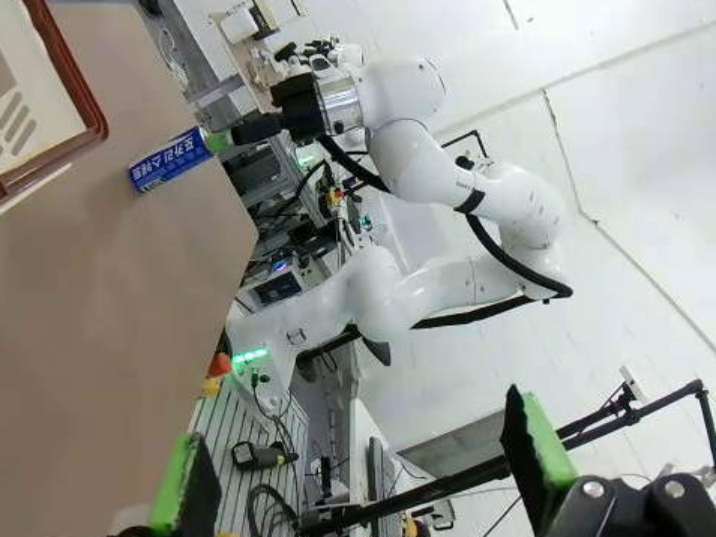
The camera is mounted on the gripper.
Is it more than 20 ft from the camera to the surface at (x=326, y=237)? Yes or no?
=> no
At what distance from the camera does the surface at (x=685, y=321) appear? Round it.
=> 10 ft
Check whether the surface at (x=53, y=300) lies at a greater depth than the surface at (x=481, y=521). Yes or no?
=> no
